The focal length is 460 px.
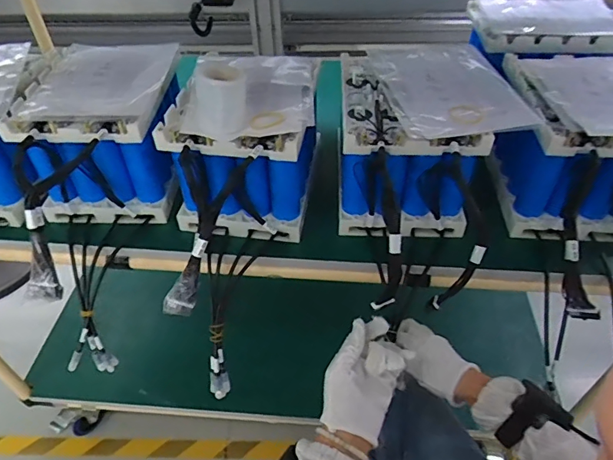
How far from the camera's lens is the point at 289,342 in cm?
102.6

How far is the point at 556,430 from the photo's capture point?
0.488m

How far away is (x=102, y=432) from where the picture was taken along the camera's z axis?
1.099 m

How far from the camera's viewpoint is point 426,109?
586 mm

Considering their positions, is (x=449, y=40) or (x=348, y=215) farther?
(x=449, y=40)

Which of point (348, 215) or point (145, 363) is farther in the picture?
point (145, 363)

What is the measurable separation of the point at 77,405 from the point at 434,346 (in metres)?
0.844

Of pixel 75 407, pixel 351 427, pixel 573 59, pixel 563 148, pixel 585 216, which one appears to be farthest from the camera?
pixel 75 407

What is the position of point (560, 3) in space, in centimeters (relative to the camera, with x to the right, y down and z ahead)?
(45.8, -40.9, 82.8)

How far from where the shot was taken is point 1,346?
1314mm

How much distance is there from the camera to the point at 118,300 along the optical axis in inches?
45.58

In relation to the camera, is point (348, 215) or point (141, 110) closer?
point (141, 110)

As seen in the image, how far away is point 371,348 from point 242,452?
2.423 feet

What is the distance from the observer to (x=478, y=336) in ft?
3.428

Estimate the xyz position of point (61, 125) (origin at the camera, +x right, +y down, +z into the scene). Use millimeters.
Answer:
(-301, -128, 567)

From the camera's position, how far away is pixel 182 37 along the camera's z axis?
1348mm

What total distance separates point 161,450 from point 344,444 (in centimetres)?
80.9

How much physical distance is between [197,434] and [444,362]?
2.529 feet

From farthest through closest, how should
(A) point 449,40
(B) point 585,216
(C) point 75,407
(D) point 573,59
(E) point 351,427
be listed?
(A) point 449,40
(C) point 75,407
(D) point 573,59
(B) point 585,216
(E) point 351,427

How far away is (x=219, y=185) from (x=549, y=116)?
0.431m

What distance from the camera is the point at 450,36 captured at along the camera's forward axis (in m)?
1.814

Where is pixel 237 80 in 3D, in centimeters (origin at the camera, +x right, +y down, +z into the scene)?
(-8.2, -17.6, 54.1)

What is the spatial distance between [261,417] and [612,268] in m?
0.731
